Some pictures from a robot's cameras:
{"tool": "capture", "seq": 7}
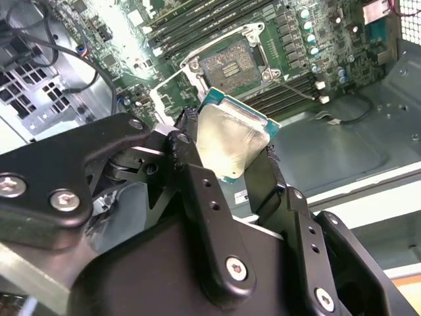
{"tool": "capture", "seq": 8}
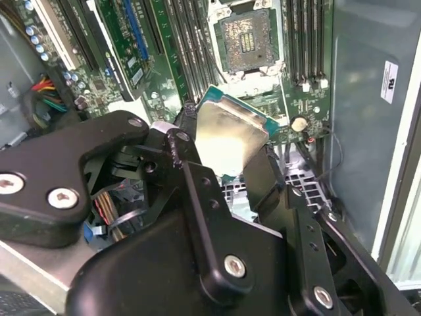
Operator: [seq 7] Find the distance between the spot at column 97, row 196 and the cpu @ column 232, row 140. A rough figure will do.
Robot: Around 0.08 m, point to point.
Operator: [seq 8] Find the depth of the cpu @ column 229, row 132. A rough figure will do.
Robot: The cpu @ column 229, row 132 sits about 0.14 m away.
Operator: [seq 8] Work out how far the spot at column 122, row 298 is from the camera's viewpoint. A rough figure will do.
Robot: Roughly 0.05 m from the viewpoint.
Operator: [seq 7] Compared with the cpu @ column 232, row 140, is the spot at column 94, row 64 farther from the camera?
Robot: Yes
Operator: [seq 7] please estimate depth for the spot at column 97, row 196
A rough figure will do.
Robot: Roughly 0.09 m.
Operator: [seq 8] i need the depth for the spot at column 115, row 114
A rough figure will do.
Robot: Maybe 0.10 m.
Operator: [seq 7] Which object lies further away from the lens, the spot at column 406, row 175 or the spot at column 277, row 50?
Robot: The spot at column 277, row 50 is farther.
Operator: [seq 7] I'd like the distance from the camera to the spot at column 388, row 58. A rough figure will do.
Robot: Maybe 0.27 m.
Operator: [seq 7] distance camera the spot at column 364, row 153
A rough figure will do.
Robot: Depth: 0.24 m.
